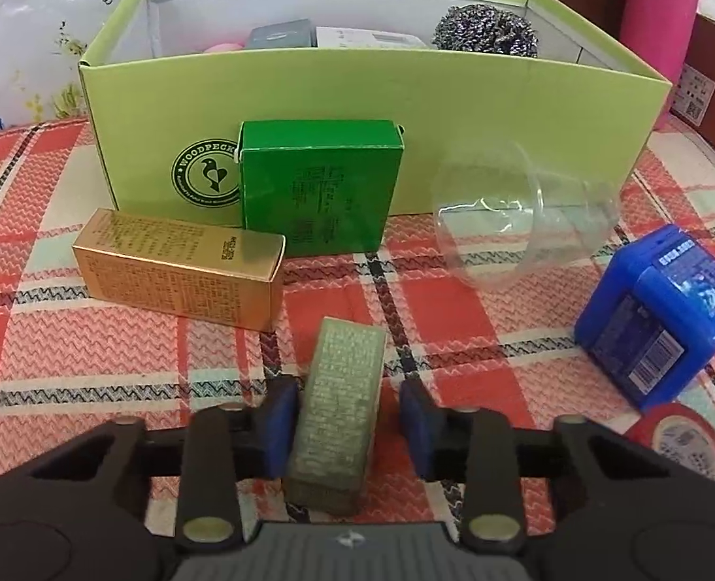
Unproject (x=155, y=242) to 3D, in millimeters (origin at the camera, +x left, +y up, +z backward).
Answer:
(75, 17, -169)

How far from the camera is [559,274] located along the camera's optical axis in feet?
0.745

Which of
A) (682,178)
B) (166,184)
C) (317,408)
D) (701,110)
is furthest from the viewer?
(701,110)

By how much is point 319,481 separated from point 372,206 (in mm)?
115

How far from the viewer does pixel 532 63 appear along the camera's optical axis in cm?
17.8

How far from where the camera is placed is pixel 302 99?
17.2cm

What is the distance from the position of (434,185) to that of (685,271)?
12.0 centimetres

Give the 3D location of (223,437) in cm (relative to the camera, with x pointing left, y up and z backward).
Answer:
(2.5, -2.8, -8.6)

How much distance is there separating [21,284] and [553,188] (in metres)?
0.236

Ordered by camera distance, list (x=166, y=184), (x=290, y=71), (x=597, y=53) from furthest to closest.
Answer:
(x=597, y=53) > (x=166, y=184) > (x=290, y=71)

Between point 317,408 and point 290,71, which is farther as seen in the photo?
point 290,71

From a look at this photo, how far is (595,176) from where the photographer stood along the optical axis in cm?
24.0

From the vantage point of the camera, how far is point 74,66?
269 mm

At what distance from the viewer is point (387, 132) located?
18.0cm

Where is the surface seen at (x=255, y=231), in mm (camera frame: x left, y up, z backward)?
(38, 22, -179)

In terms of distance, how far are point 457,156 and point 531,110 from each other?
0.041 metres

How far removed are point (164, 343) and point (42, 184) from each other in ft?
0.453

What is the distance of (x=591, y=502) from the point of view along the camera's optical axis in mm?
65

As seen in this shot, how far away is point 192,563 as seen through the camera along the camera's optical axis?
0.054 m

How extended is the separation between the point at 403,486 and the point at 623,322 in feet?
0.351

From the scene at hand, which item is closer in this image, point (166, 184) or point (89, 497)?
point (89, 497)

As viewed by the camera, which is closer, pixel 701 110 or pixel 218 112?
pixel 218 112

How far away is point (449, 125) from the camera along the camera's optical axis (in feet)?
0.639
